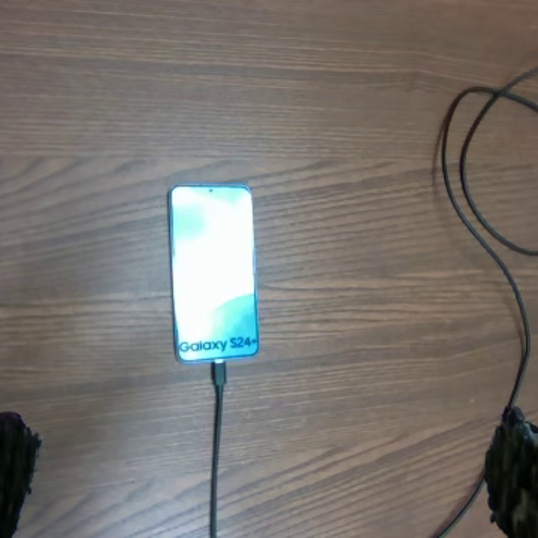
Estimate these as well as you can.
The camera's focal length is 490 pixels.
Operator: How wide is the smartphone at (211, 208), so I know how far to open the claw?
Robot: 7.5 centimetres
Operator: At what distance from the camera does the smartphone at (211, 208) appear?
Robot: 44.7 centimetres
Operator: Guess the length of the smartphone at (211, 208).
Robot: 15.8 centimetres
